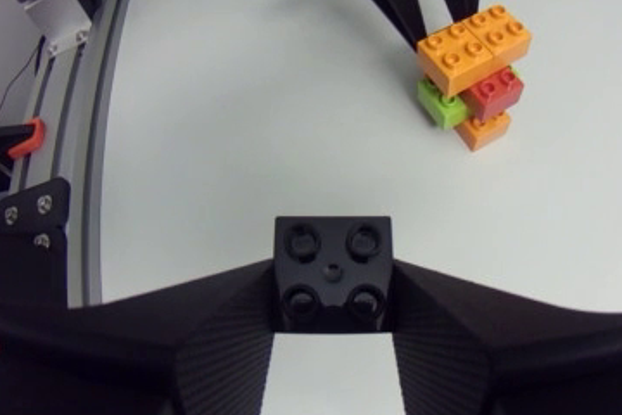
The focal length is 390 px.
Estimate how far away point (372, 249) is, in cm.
10.6
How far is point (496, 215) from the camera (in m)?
0.238
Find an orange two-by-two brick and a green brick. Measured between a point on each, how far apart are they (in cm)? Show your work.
Orange two-by-two brick: at (482, 44), depth ≈ 20.6 cm
Green brick: at (448, 109), depth ≈ 23.6 cm
Gap across the image ≈ 3.7 cm
Depth gap = 23.6 − 20.6 = 3.0 cm
Straight-line distance = √(gap across the image² + depth gap²) = √(3.7² + 3.0²) = 4.8 cm
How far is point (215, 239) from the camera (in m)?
0.247
